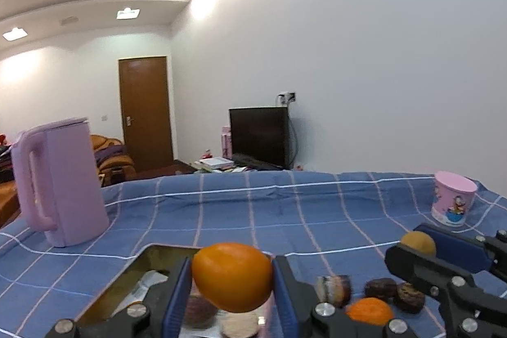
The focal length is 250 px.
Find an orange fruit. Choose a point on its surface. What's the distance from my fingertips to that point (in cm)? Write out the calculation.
Where the fingertips would meet: pixel (230, 264), depth ≈ 13.1 cm
Orange fruit: pixel (232, 274), depth ≈ 10.3 cm
Ahead = object depth − fingertip depth = 10.3 − 13.1 = -2.8 cm
Right of the fingertips ≈ 0.1 cm
Down from the fingertips ≈ -0.3 cm
Total distance = √(ahead² + right² + down²) = √((-2.8)² + 0.1² + (-0.3)²) = 2.8 cm
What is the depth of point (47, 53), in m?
2.779
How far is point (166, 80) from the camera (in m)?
4.010
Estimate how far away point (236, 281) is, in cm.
10.3
